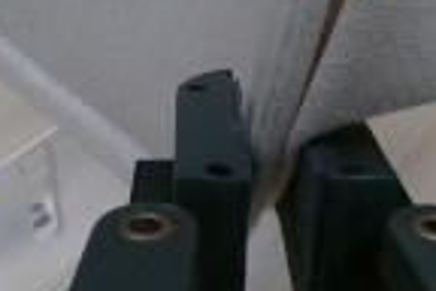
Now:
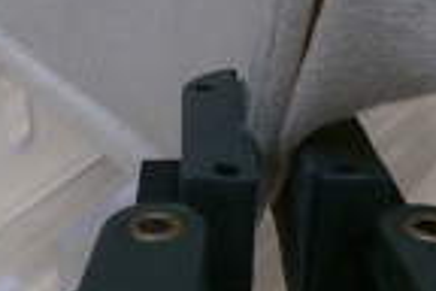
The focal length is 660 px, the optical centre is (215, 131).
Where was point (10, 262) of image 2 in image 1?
out of view
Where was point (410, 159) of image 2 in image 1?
hidden
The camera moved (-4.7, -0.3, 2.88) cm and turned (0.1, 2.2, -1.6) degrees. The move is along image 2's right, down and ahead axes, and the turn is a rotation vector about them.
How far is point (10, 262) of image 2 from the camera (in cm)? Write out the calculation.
Same point in image 1: out of view, so can't triangulate
Depth ≈ 21.1 cm
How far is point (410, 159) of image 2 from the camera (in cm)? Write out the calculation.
Same point in image 1: hidden, so can't triangulate
Depth ≈ 25.3 cm
